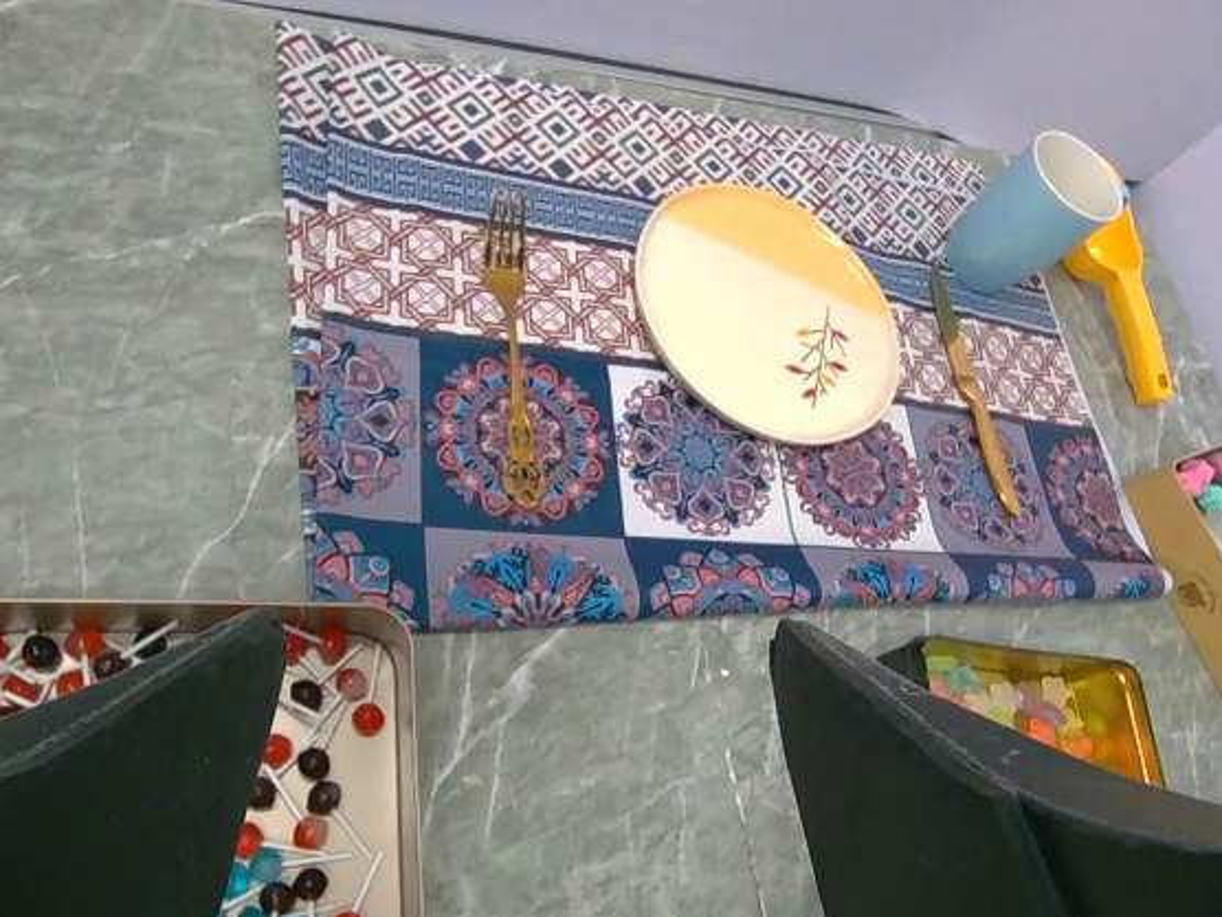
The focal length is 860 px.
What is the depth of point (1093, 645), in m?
0.599
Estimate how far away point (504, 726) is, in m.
0.433
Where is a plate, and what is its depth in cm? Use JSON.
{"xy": [770, 319], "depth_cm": 59.1}
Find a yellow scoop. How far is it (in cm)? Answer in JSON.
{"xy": [1106, 258], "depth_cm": 72.0}
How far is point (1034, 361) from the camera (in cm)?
69.0
